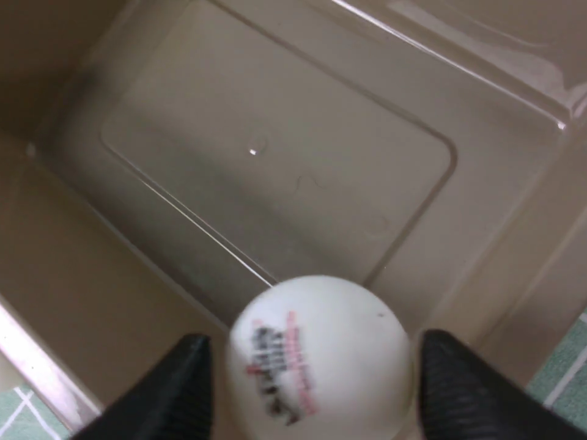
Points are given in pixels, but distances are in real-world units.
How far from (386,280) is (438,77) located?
0.333ft

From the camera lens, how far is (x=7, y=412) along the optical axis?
29.4cm

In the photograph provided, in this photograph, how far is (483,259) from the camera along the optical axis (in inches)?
9.34

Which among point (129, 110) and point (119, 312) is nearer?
point (119, 312)

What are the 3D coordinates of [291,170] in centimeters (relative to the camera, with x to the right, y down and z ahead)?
(-0.1, -2.5, 27.7)

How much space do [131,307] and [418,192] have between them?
13.7 cm

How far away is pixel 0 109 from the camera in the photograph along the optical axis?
306 mm

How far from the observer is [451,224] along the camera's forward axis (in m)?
0.247

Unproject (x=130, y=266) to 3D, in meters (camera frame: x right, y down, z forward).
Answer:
(-0.080, 0.023, 0.271)

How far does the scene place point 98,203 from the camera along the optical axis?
0.305 meters

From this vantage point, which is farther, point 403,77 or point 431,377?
point 403,77

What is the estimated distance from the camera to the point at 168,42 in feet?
1.050

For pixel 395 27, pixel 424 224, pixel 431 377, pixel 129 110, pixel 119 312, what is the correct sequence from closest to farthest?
pixel 431 377 → pixel 119 312 → pixel 424 224 → pixel 395 27 → pixel 129 110

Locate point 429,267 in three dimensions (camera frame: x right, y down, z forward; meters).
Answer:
(0.060, 0.021, 0.246)

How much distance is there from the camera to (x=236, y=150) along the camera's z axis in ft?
0.948

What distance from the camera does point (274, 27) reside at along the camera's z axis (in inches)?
11.87

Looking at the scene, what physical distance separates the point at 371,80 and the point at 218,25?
9.6 cm

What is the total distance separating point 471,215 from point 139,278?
0.515 feet

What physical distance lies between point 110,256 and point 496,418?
22.4 cm

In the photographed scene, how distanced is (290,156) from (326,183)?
0.024 meters

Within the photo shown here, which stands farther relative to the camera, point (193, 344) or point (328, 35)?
point (328, 35)

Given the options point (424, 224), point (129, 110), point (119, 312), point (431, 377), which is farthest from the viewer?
point (129, 110)

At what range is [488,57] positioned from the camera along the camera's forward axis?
25.8cm
